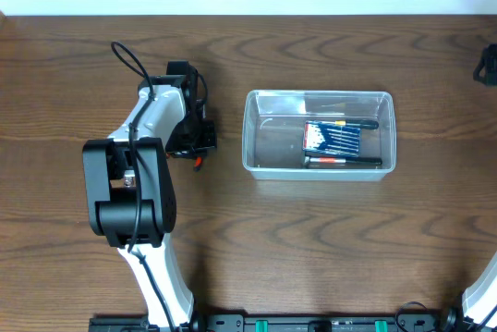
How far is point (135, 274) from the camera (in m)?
0.594
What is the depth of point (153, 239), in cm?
54.4
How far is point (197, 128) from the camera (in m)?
0.816
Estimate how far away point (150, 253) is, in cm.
56.6
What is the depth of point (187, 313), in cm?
68.6
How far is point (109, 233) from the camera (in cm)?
53.5
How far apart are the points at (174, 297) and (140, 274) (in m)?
0.077
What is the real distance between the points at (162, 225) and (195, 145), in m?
0.346
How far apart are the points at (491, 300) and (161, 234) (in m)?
0.491
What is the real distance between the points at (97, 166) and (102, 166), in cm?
0.6
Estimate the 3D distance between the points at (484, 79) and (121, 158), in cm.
59.3
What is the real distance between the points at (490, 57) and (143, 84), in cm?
57.8
